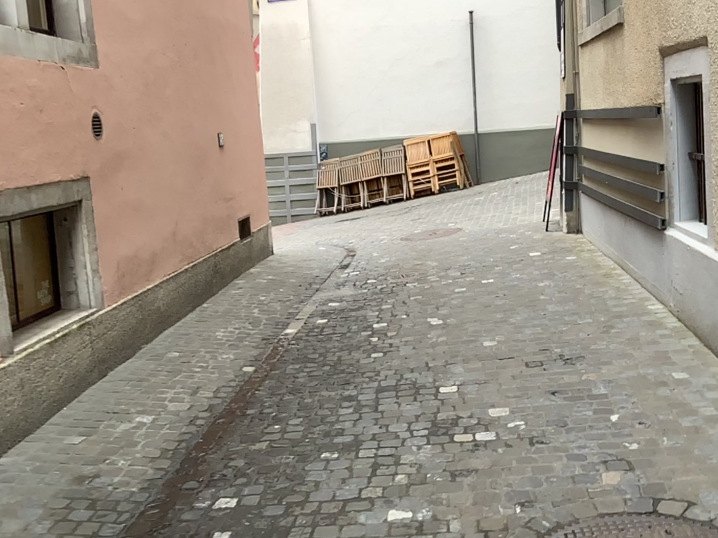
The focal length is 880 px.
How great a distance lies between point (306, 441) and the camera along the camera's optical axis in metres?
4.10

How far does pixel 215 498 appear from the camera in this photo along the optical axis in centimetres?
358

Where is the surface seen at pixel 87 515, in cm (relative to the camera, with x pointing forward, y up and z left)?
(353, -97, 106)

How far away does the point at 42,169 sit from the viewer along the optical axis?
4523 mm

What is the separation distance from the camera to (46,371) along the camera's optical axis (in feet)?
15.0

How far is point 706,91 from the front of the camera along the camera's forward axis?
4486mm

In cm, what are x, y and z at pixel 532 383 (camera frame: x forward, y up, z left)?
(452, -59, -89)

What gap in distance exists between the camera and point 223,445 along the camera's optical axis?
4167 mm

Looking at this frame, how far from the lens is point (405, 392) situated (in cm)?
465

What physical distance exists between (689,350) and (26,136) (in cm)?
363

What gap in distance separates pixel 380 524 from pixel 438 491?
12.4 inches

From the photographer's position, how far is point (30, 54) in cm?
454

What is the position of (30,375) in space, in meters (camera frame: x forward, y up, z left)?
(4.39, -0.52, 1.62)

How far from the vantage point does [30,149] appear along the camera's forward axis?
14.5 feet
